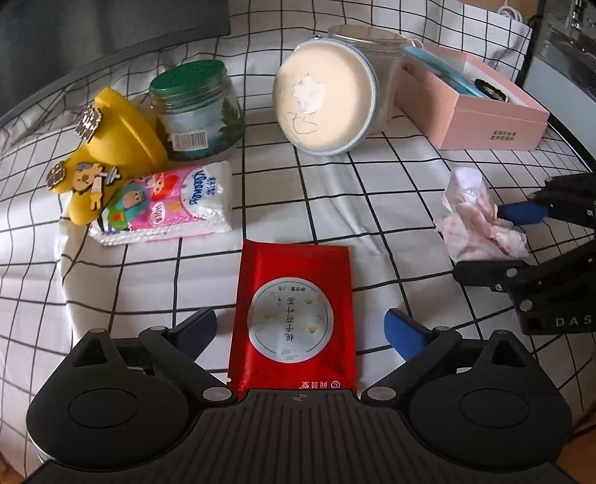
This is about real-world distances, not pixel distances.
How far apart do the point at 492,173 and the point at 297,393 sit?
0.971ft

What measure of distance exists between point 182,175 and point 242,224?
0.195 ft

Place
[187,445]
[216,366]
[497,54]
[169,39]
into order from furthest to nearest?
[497,54] > [169,39] > [216,366] > [187,445]

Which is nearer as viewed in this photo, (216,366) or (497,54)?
(216,366)

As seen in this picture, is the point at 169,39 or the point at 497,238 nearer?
the point at 497,238

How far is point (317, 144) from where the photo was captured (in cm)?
21.7

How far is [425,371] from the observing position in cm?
6.6

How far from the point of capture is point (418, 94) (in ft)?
0.820

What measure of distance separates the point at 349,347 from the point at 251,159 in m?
0.175

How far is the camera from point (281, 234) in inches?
7.53

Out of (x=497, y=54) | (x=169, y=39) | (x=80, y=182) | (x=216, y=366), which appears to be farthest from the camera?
(x=497, y=54)

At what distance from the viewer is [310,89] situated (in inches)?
7.65

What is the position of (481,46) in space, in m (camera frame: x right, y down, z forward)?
(0.328, -0.362, 0.322)

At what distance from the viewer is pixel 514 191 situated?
0.228 meters

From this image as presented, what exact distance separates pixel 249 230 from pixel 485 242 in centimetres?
16.0

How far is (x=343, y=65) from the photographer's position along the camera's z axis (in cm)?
17.3

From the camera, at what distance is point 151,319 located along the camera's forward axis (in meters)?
0.155

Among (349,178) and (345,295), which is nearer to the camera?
(345,295)

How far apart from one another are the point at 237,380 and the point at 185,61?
1.268 feet

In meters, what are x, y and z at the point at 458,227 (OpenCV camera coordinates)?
(0.099, -0.011, 0.154)

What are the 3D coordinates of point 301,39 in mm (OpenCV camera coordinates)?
(2, -286, 308)

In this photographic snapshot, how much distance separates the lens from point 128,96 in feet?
0.958

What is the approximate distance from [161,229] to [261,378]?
0.118 metres
